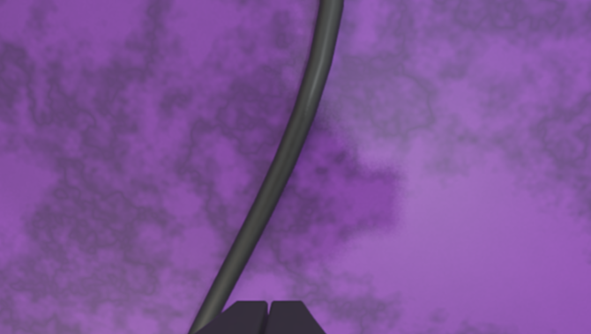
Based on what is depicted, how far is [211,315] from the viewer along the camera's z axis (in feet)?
0.409

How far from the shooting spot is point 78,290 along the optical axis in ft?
0.436

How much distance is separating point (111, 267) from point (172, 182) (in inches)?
1.32

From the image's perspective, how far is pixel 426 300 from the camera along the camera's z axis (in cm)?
12.5

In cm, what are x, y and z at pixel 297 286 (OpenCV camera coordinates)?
(0.1, 3.6, 12.7)

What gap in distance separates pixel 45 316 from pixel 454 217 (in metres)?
0.129

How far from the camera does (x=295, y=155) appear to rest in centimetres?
11.4

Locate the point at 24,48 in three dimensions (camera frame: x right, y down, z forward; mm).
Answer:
(-74, -33, 119)

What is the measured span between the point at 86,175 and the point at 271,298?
6.5 cm

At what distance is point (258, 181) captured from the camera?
0.400 feet

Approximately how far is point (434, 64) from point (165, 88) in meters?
0.074

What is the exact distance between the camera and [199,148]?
0.121m

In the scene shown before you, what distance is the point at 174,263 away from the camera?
0.423ft

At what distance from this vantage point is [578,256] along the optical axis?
11.9cm

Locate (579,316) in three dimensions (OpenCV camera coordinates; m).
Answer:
(0.086, 0.045, 0.123)

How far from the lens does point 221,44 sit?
0.377ft

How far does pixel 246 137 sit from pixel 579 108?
0.301 ft
